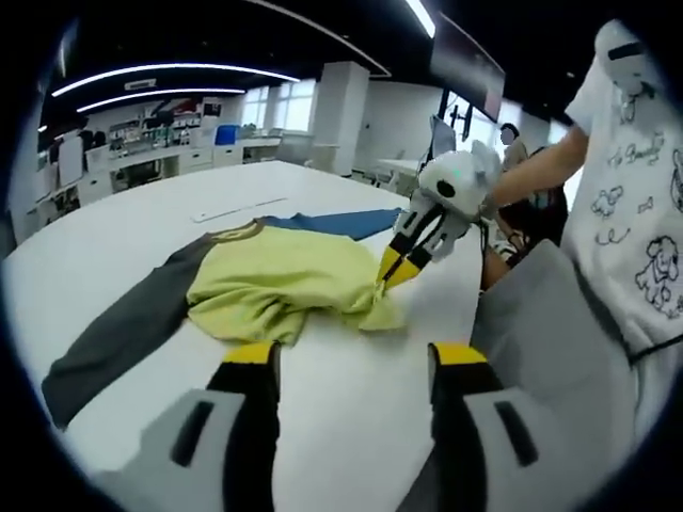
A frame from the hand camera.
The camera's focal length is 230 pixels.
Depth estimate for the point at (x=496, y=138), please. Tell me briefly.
Somewhere near 360.1cm.

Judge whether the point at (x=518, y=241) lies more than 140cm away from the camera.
no

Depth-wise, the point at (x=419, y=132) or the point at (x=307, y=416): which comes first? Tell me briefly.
Closer: the point at (x=307, y=416)

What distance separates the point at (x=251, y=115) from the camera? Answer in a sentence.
It's about 542.2cm away.

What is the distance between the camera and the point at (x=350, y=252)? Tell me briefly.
Depth: 40.1cm.

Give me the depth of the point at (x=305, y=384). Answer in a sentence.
I'd say 18.9cm.

